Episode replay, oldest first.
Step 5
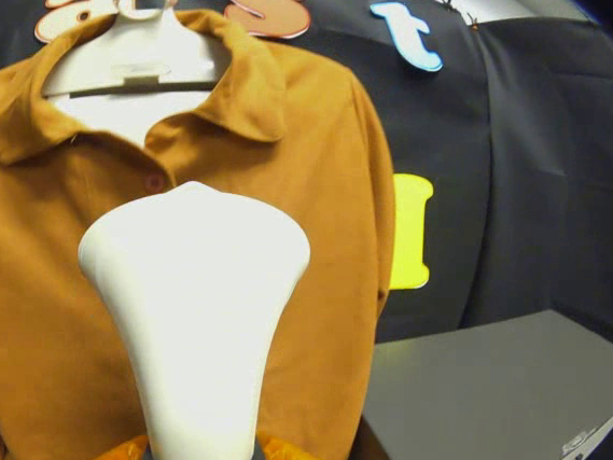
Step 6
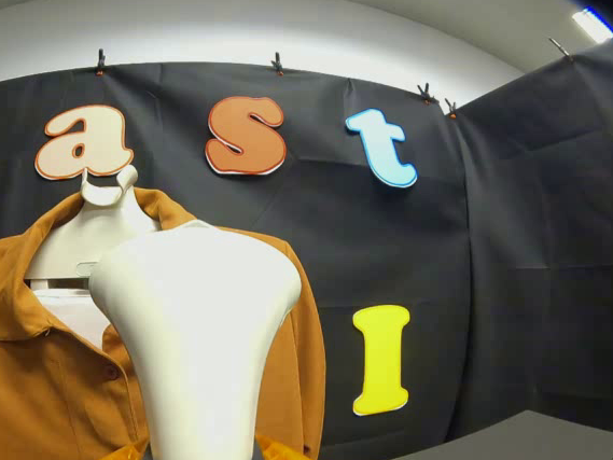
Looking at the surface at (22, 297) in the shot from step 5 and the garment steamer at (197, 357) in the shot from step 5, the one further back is the surface at (22, 297) in the shot from step 5.
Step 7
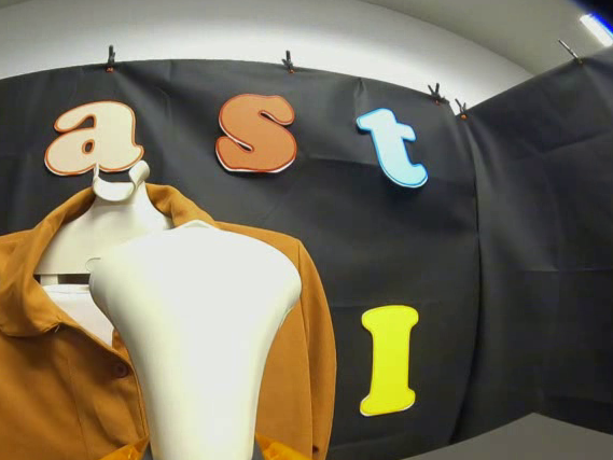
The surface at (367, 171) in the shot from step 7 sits 97.2 cm from the camera.
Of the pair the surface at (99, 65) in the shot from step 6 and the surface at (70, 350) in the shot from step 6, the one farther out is the surface at (99, 65) in the shot from step 6.
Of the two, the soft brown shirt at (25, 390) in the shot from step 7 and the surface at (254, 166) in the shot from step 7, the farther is the surface at (254, 166) in the shot from step 7.
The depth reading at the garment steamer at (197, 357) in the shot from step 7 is 10.4 cm.
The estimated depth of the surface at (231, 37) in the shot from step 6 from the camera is 105.3 cm.
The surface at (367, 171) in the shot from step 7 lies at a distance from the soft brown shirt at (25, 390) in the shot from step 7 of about 93.9 cm.
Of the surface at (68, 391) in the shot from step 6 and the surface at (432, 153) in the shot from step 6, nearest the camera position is the surface at (68, 391) in the shot from step 6.
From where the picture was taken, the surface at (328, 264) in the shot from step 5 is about 29.2 cm away.
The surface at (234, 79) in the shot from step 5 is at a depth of 23.1 cm.
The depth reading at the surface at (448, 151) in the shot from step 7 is 114.3 cm.
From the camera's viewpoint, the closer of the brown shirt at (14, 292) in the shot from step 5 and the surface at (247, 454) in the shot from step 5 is the surface at (247, 454) in the shot from step 5.
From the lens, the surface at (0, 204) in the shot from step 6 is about 56.3 cm away.
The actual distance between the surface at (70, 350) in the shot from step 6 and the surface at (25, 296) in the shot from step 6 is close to 7.1 cm.
